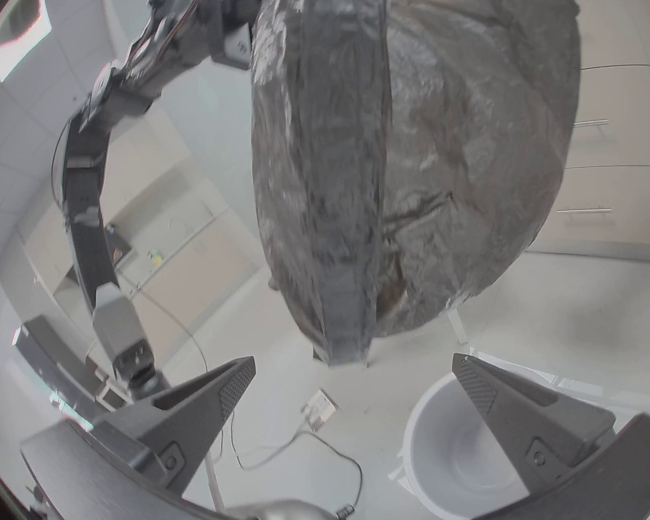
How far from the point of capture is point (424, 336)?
61.1cm

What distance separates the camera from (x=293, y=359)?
919 mm

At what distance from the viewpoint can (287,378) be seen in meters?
0.833

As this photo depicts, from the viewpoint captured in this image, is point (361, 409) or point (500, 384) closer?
point (500, 384)

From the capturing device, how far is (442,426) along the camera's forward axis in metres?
0.276

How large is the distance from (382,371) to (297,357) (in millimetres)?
438

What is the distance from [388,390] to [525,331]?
1.404ft

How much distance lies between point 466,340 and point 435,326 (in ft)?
0.436

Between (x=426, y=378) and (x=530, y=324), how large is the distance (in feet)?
1.090

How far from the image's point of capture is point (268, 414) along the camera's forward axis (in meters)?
0.720

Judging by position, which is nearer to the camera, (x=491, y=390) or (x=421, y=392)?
(x=491, y=390)

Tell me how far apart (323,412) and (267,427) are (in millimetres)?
265

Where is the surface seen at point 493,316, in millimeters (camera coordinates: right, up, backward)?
(500, -174, -495)

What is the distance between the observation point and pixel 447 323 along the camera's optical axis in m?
0.592

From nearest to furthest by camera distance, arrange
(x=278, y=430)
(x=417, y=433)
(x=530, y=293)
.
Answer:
(x=417, y=433) < (x=530, y=293) < (x=278, y=430)

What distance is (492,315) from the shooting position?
49.8 centimetres

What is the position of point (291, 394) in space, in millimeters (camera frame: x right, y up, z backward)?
(-140, -530, -746)

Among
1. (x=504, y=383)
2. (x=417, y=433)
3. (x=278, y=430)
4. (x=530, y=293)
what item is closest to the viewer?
(x=504, y=383)

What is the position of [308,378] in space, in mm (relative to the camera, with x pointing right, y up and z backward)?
(-71, -469, -768)

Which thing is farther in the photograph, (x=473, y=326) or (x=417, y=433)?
(x=473, y=326)

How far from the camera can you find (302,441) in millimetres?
552

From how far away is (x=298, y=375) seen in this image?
0.817m

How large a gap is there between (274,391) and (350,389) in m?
0.379
